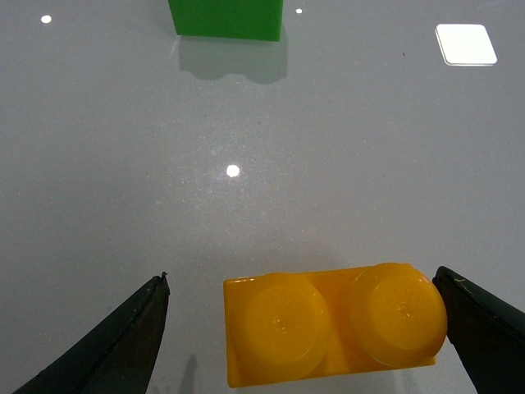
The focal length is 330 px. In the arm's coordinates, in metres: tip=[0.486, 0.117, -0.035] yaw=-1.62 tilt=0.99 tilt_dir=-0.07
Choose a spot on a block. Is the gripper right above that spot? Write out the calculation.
Block: at (376, 318)
Spot straight below the gripper: (291, 270)
Gap right in the image ≈ 0.019 m
Gap up in the image ≈ -0.016 m
Image right, in the arm's axes = (cos(yaw), sin(yaw)) = (cos(-1.62), sin(-1.62)) = (-0.049, -0.999)
Image up, in the arm's axes = (-sin(yaw), cos(yaw)) = (0.999, -0.049)
Move = gap right × image right + gap up × image up = 0.019 × (-0.049, -0.999) + (-0.016) × (0.999, -0.049) = (-0.017, -0.018) m
Target = tip + move = (0.486, 0.117) + (-0.017, -0.018) = (0.469, 0.099) m
Distance to move = √((-0.017)² + (-0.018)²) = 0.025 m
Lined up (within 0.02 m)? 0.025 ≥ 0.02, so no
